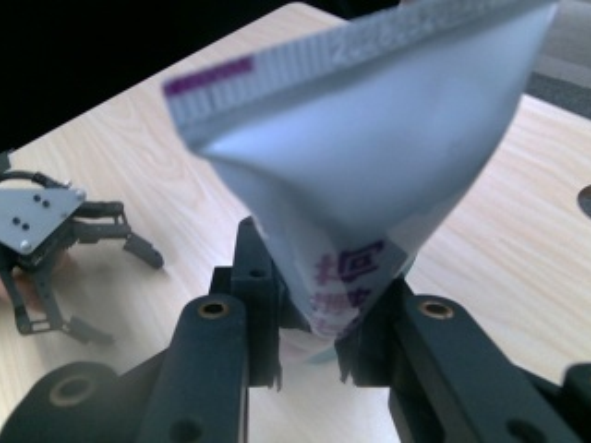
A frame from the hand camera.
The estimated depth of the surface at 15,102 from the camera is 74.7 centimeters.
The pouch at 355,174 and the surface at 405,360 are 4.4 centimeters apart.
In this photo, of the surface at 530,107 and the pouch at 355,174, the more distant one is the surface at 530,107.
